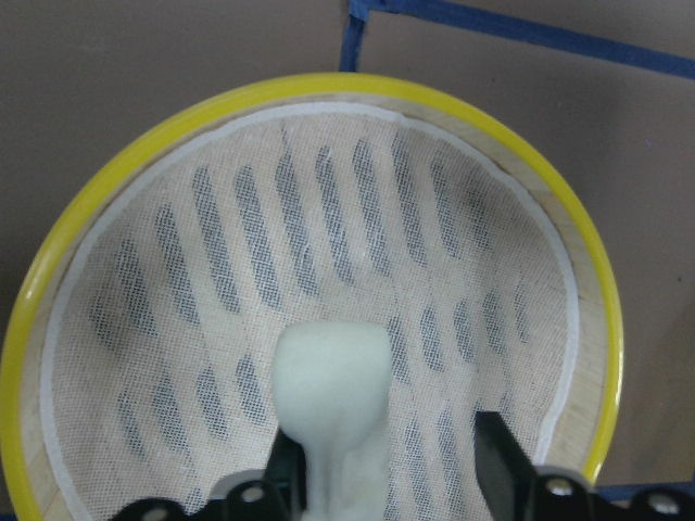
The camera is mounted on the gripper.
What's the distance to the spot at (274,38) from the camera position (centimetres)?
around 21.0 cm
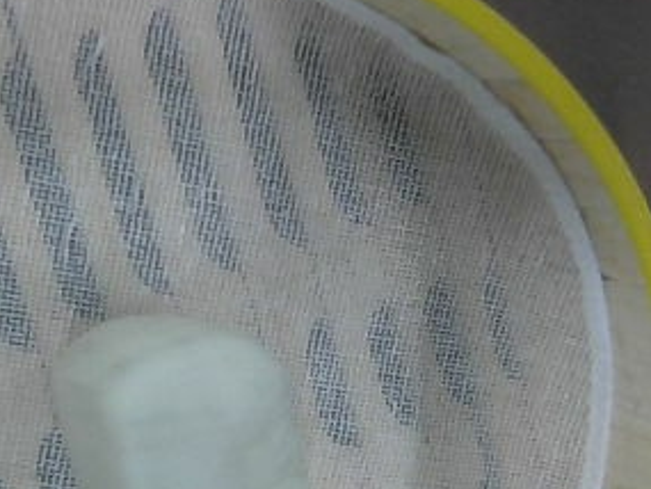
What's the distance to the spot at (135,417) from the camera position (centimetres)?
around 22.3 cm
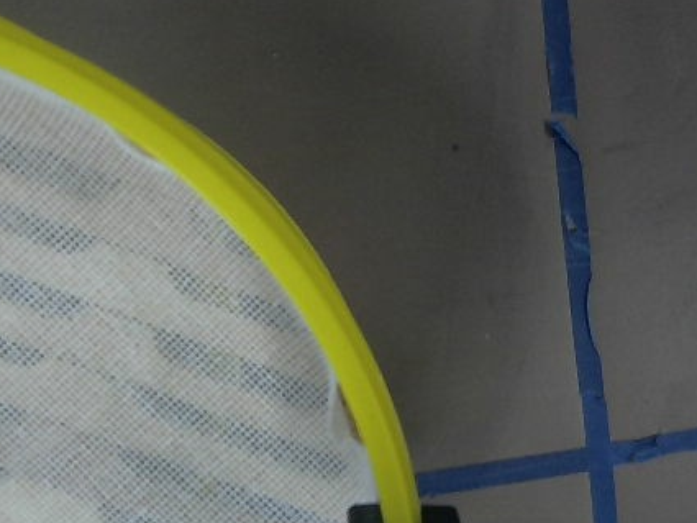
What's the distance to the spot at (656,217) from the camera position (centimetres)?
around 29.7 cm
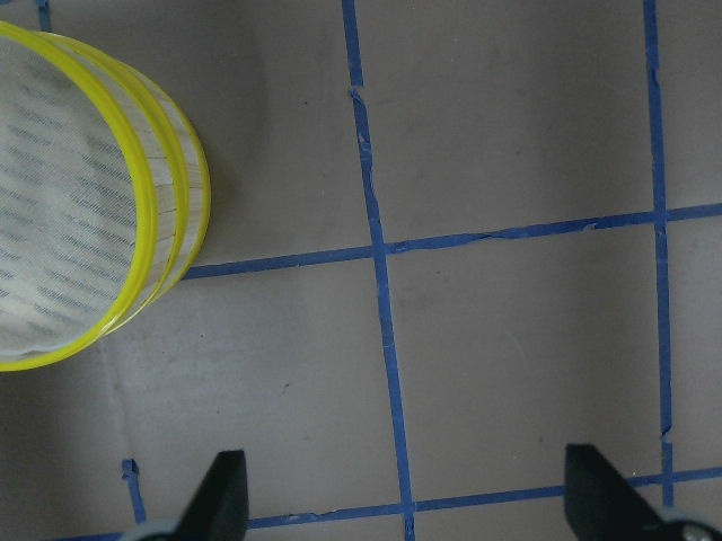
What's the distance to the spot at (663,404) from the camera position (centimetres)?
around 46.3 cm
